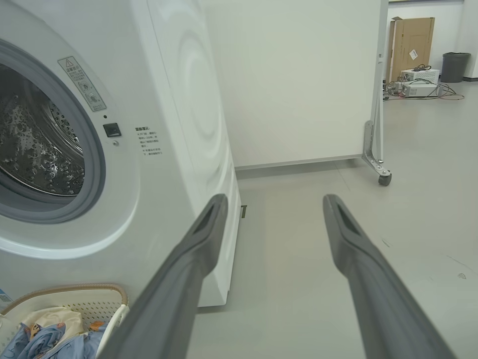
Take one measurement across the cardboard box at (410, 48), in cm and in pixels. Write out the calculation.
Physical size ≈ 40.4 cm
Opposite edges: (392, 48), (430, 50)
Size in pixels = √((430 − 392)² + (50 − 48)²) = 38 px
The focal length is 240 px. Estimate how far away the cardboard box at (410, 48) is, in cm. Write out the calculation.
Distance = focal length × physical size / size in pixels = 240 × 40.4 / 38 = 255.2 cm
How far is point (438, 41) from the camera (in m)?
2.551
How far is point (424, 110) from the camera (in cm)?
181.1
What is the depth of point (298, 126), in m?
1.016
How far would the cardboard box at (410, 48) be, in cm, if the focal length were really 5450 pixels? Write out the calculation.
Distance = focal length × physical size / size in pixels = 5450 × 40.4 / 38 = 5794.2 cm
